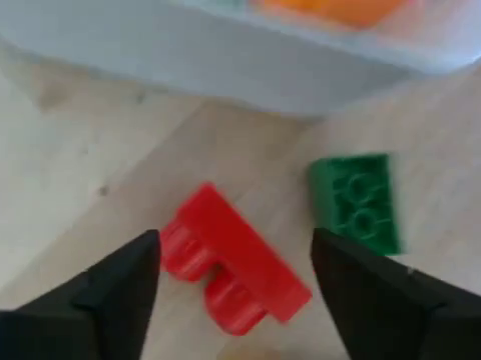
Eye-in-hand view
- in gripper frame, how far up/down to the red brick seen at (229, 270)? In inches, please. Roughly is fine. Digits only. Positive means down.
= +1
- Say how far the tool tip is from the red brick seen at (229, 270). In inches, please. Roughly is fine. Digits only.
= 1
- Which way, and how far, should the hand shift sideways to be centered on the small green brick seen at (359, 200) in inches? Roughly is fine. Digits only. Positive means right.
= +2
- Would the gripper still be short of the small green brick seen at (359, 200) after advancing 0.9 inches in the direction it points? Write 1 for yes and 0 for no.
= 1
